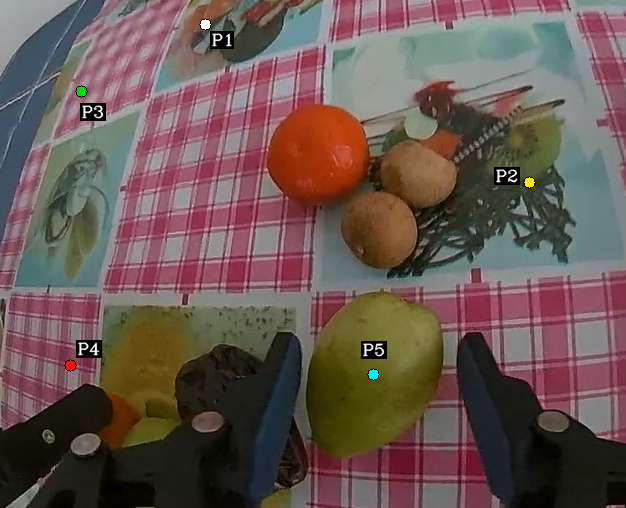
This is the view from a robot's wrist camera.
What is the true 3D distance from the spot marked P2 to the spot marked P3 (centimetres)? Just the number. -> 33.3
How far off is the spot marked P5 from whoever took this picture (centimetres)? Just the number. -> 10.4
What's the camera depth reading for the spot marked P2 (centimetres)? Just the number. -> 13.7
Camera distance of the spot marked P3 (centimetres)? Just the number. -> 29.1
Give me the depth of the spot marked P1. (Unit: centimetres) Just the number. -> 24.3
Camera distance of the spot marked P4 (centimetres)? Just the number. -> 20.3
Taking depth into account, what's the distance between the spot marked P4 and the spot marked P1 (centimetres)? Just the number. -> 22.7
